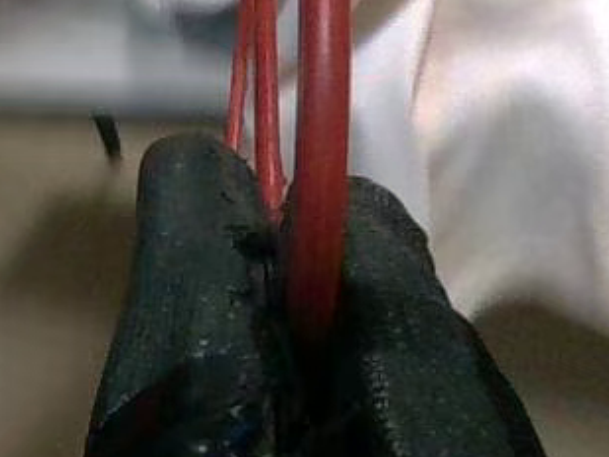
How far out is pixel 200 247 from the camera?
2.71 inches

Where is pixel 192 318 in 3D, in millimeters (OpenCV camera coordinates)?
(-9, 7, 62)

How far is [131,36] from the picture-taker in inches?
10.95

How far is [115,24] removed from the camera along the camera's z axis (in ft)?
0.934

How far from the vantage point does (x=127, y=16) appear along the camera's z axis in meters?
0.286

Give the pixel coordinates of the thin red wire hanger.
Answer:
[320, 0]

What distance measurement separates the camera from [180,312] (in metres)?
0.063

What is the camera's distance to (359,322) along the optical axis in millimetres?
66

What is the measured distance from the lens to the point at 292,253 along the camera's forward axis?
6.8cm

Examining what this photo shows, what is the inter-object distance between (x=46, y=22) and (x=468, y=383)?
0.278 meters

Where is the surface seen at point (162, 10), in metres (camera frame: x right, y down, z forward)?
(-0.051, -0.078, 0.277)

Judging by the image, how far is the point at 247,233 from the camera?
0.071 metres
